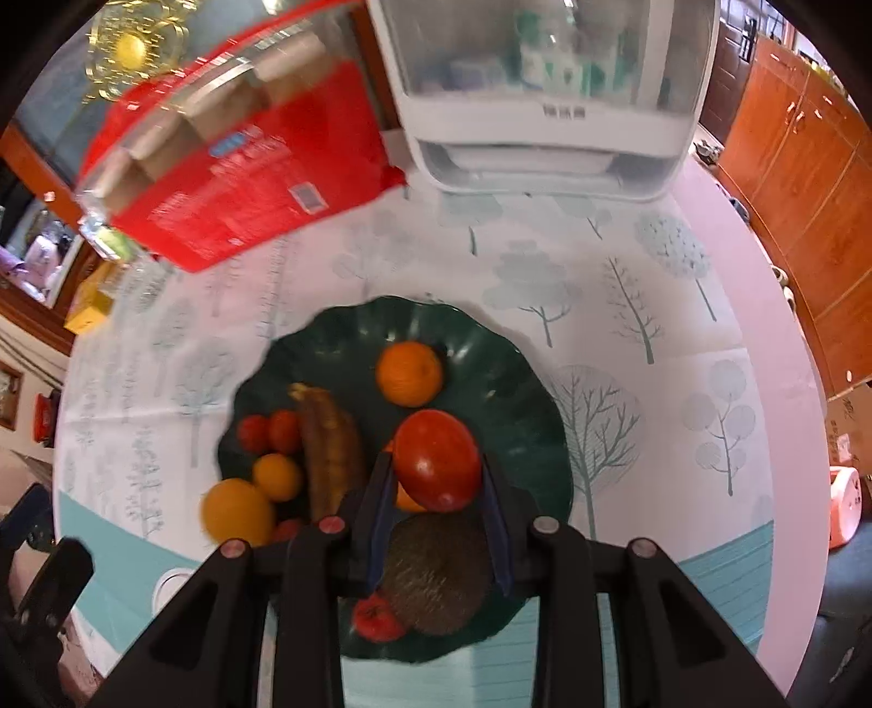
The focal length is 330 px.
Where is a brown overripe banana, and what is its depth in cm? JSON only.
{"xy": [330, 452], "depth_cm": 17.6}
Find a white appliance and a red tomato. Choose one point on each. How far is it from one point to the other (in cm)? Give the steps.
White appliance: pixel (545, 109), depth ≈ 16.9 cm
Red tomato: pixel (437, 461), depth ≈ 10.3 cm
Gap across the image ≈ 22.5 cm
Depth gap = 16.9 - 10.3 = 6.6 cm
Straight-line distance = √(gap across the image² + depth gap²) = √(22.5² + 6.6²) = 23.4 cm
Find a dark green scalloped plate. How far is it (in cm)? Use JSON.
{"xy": [507, 376], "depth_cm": 19.8}
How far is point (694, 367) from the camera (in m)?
0.198
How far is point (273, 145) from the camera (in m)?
0.197
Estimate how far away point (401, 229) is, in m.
0.281
